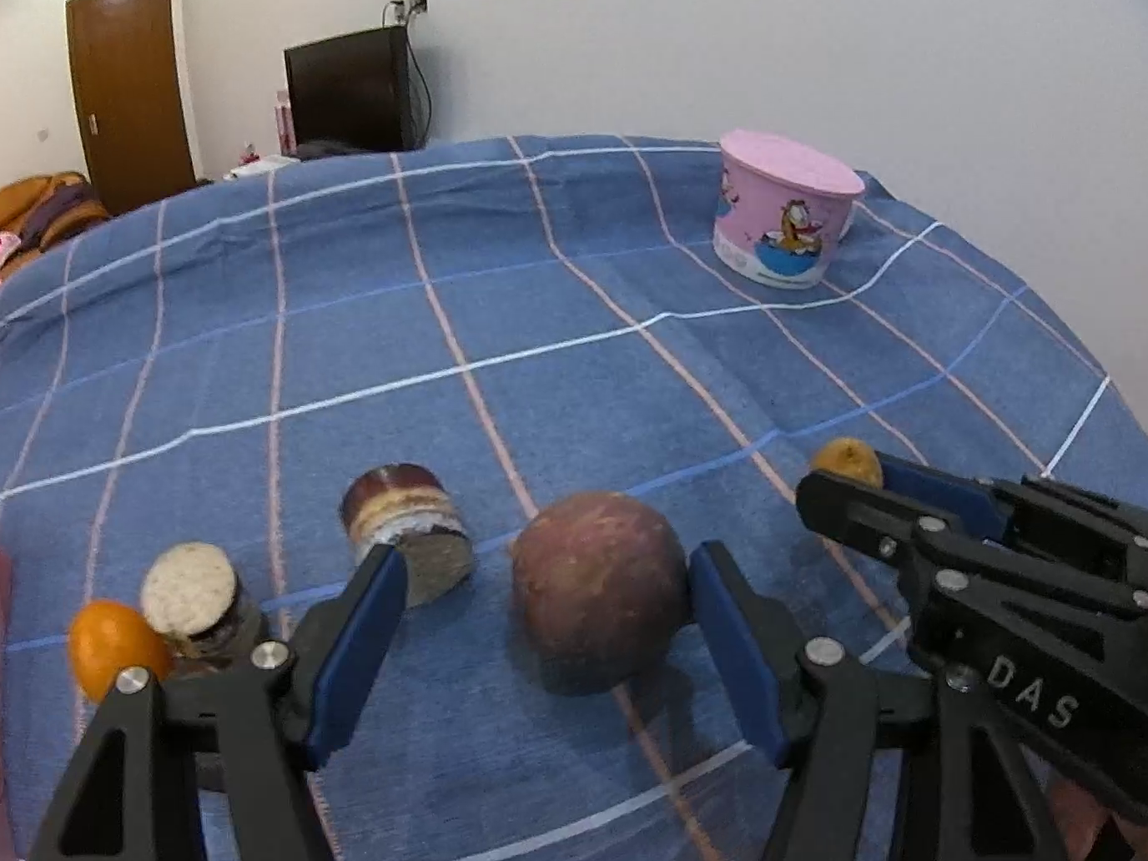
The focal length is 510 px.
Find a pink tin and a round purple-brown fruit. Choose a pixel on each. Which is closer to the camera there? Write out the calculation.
Pink tin: at (785, 206), depth ≈ 26.7 cm
Round purple-brown fruit: at (600, 564), depth ≈ 10.7 cm
Depths: 10.7 < 26.7
Closer to the camera: round purple-brown fruit
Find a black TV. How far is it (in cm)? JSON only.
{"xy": [349, 89], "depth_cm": 132.5}
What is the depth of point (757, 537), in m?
0.16
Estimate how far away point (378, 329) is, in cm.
25.1
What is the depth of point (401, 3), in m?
1.17
